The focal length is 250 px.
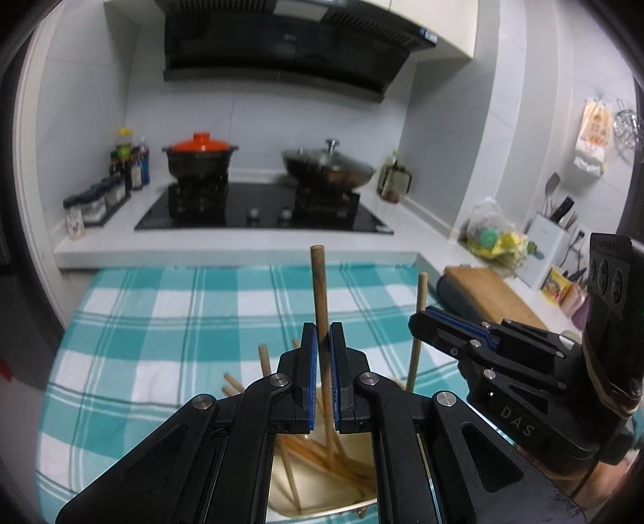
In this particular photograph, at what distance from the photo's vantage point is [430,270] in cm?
63.3

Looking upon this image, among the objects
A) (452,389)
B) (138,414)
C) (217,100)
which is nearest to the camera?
(138,414)

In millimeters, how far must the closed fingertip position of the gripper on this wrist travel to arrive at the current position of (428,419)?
78

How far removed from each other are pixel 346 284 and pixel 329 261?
74 millimetres

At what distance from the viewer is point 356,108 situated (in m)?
0.925

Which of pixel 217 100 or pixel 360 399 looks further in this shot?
pixel 217 100

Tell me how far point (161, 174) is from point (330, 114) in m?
0.769

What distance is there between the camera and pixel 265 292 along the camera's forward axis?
1.653 ft

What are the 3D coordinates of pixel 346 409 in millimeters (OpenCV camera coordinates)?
(8, 43, 67)

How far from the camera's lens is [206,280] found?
49.3 cm

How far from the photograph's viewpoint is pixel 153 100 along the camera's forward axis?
65.7 centimetres

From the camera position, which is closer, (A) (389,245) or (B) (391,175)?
(A) (389,245)

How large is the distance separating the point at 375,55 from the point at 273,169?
644 mm

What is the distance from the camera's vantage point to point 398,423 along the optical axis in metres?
0.056

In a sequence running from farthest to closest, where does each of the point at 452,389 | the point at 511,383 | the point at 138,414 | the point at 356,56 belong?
the point at 356,56
the point at 452,389
the point at 138,414
the point at 511,383

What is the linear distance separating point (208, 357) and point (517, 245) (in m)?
0.862

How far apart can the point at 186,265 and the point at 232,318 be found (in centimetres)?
19.0

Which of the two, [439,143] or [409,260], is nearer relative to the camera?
[409,260]

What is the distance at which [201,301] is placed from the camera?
17.49 inches

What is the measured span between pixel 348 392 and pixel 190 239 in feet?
1.836

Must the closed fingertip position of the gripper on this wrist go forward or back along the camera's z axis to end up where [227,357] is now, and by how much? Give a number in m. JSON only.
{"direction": "forward", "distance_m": 0.226}

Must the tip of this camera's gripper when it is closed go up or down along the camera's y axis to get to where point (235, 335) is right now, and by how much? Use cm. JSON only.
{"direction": "down", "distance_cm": 8.2}

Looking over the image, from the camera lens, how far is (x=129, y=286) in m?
0.419

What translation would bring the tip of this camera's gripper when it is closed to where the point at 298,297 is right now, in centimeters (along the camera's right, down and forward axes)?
(-4.5, 2.9, 38.0)

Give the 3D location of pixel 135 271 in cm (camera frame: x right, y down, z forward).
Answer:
(-42.2, 1.1, 45.6)

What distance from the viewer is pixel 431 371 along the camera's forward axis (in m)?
0.396

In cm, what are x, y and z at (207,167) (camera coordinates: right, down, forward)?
(-32.6, -28.9, 62.8)
